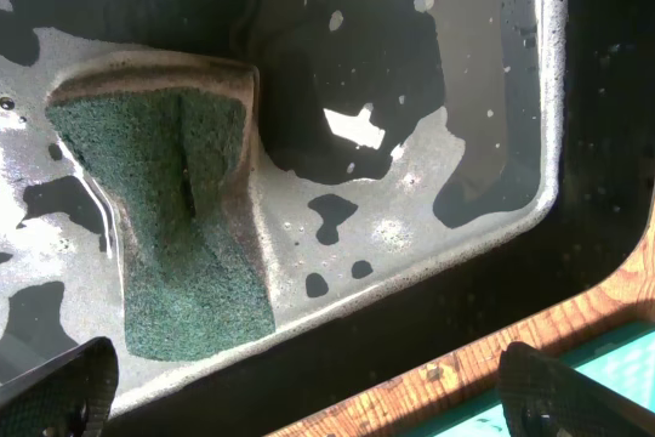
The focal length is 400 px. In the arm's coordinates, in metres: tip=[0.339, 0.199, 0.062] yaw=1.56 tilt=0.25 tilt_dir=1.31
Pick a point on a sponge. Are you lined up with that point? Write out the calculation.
Sponge: pixel (152, 120)
Where the gripper would land: (265, 227)
Error right in the picture ≈ -0.030 m
Error up in the picture ≈ 0.050 m
Picture right, in the arm's axes = (cos(yaw), sin(yaw)) = (cos(1.56), sin(1.56)) = (0.011, 1.000)
Picture up, in the arm's axes = (-sin(yaw), cos(yaw)) = (-1.000, 0.011)
Move = error right * picture right + error up * picture up = -0.030 * (0.011, 1.000) + 0.050 * (-1.000, 0.011) = (-0.050, -0.029) m
Target = tip + move = (0.339, 0.199) + (-0.050, -0.029) = (0.289, 0.170) m
Length of the move = sqrt((-0.050)^2 + (-0.029)^2) = 0.058 m
Lined up (within 0.02 m)? 0.058 >= 0.02, so no
